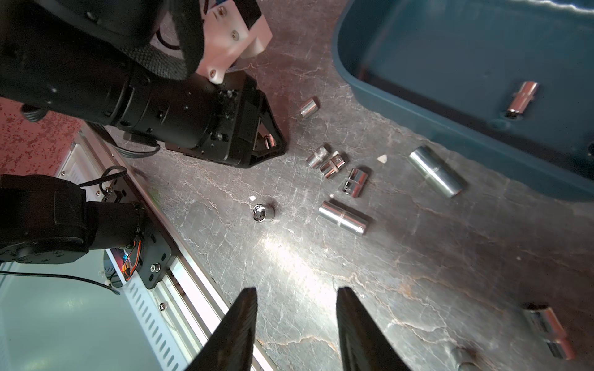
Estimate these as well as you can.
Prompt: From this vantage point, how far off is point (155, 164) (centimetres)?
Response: 35.3 centimetres.

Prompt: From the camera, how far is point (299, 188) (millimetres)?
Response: 245 millimetres.

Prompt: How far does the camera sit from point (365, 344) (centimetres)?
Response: 6.3 centimetres.

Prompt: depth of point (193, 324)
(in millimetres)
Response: 273 millimetres.

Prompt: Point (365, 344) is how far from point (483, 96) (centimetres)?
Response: 22.6 centimetres.

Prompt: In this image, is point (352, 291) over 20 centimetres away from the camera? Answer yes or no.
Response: No.

